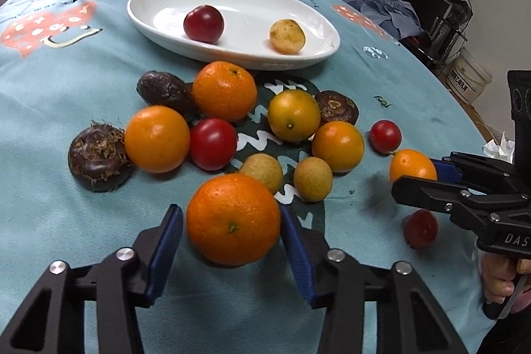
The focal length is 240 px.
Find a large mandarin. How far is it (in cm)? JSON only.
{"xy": [233, 218], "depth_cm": 9.6}
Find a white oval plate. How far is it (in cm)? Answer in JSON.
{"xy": [323, 30], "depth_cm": 27.1}
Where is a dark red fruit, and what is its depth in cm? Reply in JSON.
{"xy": [203, 23], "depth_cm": 19.7}
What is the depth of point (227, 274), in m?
0.11
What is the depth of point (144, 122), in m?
0.12
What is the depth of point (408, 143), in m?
0.20
